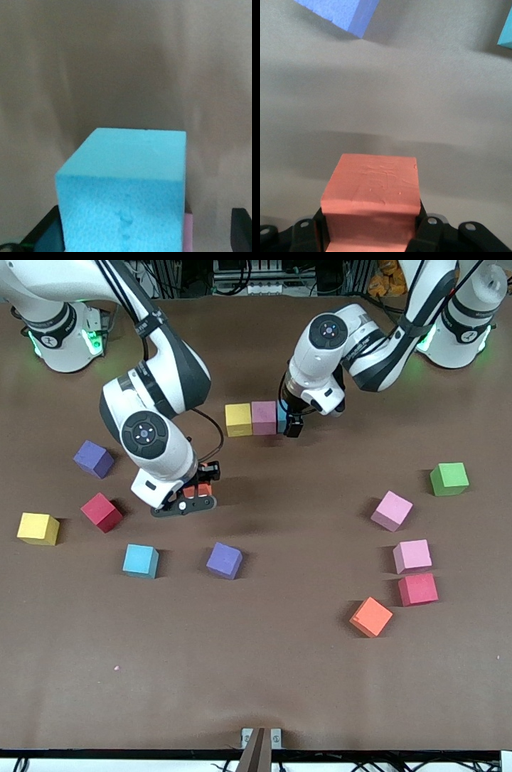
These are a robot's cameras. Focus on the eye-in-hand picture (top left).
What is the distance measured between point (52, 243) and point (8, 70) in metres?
0.112

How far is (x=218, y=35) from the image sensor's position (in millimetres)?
146

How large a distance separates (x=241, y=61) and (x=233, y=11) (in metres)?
0.027

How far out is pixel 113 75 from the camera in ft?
0.557

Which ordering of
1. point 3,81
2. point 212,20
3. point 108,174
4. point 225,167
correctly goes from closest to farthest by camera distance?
point 108,174
point 212,20
point 225,167
point 3,81

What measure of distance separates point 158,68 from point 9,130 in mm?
113

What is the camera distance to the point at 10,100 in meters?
0.195

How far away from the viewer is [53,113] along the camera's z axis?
19.0 cm

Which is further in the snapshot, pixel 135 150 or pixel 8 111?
pixel 8 111

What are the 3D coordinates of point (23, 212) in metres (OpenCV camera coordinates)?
(-0.078, 0.066, 0.227)

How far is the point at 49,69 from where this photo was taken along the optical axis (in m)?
0.180

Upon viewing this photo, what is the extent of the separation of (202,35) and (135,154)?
76mm

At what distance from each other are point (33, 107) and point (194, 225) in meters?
0.137

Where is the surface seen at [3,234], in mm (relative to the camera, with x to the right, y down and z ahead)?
(-97, 87, 240)

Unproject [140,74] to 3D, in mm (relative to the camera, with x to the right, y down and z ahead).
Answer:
(9, -31, 165)

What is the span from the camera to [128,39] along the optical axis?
16.0 centimetres

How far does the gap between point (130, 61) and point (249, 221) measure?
109 mm

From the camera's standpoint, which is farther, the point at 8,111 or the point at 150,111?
the point at 8,111

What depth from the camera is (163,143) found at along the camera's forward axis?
15.3 cm

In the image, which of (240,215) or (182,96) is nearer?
(240,215)

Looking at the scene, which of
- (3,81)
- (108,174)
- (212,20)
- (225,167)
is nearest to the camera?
(108,174)

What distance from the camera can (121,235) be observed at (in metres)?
0.131

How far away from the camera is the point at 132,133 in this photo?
6.61 inches
